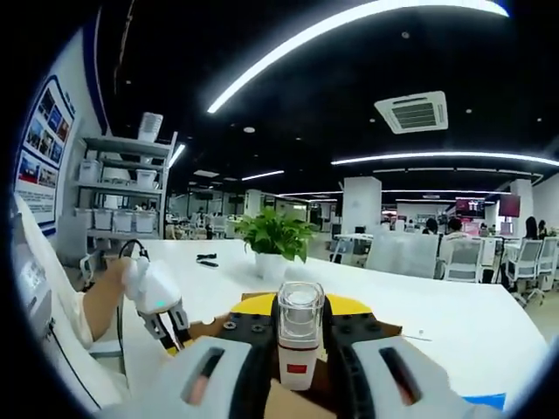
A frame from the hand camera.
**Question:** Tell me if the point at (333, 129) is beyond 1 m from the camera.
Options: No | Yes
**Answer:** Yes

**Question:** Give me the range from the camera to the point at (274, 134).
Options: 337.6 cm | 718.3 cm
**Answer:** 337.6 cm

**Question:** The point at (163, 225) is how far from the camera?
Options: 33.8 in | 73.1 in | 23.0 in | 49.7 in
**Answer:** 73.1 in

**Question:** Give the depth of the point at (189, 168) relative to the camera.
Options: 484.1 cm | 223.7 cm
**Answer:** 484.1 cm

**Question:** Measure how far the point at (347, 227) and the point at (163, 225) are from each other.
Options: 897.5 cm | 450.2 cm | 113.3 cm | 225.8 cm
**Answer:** 450.2 cm

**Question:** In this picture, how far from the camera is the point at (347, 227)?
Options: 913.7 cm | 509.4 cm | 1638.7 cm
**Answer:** 509.4 cm

